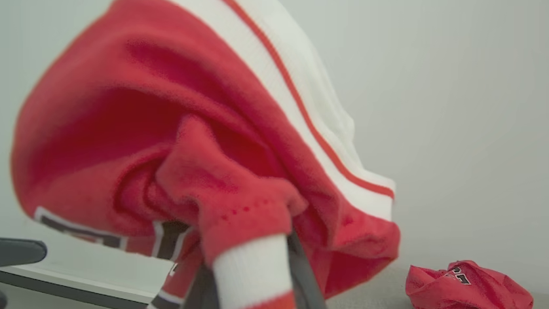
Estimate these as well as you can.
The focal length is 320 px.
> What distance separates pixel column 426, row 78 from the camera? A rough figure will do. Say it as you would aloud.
twenty-three inches
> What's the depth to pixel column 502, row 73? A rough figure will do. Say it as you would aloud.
twenty-three inches
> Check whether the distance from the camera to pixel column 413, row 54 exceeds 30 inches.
nope
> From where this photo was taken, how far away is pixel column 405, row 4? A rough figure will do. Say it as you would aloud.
twenty-three inches
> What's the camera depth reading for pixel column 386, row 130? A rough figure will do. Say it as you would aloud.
twenty-four inches
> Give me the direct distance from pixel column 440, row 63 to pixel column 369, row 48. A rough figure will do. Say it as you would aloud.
five inches
